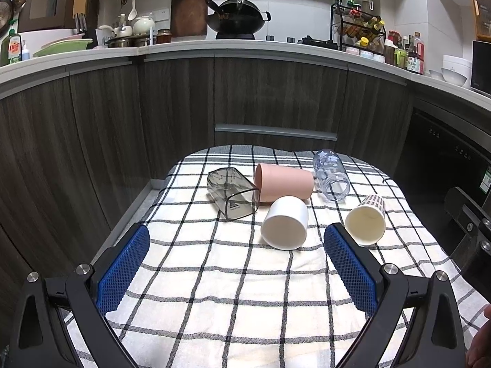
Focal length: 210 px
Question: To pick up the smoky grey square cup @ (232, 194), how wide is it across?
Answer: about 7.5 cm

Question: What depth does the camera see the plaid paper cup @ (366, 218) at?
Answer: about 28.8 cm

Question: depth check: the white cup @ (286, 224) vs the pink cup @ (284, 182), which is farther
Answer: the pink cup

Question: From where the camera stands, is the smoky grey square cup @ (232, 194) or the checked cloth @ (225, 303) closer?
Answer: the checked cloth

